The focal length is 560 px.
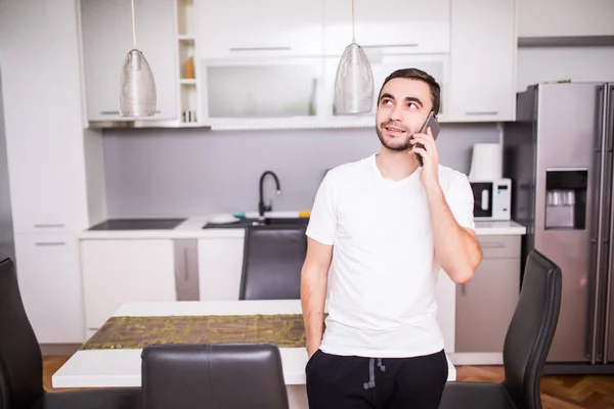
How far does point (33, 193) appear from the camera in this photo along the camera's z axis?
11.7 ft

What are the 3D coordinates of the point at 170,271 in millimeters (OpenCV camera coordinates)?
(-853, 418, 3473)

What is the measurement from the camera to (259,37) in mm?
3508

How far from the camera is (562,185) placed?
324 centimetres

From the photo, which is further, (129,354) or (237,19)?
(237,19)

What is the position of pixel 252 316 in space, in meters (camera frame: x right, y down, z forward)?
(-0.21, 0.44, 2.18)

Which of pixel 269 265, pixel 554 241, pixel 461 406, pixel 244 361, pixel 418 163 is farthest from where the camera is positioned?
pixel 554 241

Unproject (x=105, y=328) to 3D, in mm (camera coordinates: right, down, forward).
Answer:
(-744, 460, 2059)

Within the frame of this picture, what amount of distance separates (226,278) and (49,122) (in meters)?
1.50

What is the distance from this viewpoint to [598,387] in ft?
10.4

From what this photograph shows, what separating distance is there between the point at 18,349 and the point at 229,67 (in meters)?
2.21

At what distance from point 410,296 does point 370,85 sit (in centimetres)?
69

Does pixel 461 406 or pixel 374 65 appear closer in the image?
pixel 461 406

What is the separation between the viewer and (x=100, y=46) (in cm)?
352

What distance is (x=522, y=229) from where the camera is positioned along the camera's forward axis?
11.0 feet

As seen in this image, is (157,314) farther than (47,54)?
No

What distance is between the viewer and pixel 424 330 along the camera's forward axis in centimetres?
151

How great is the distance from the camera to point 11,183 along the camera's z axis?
3.55m

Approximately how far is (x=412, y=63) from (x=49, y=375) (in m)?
2.95

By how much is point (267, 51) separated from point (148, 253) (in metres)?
1.47

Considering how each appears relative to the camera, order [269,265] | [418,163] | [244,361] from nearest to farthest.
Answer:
[244,361] → [418,163] → [269,265]

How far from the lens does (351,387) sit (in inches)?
58.3

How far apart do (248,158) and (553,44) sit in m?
2.24
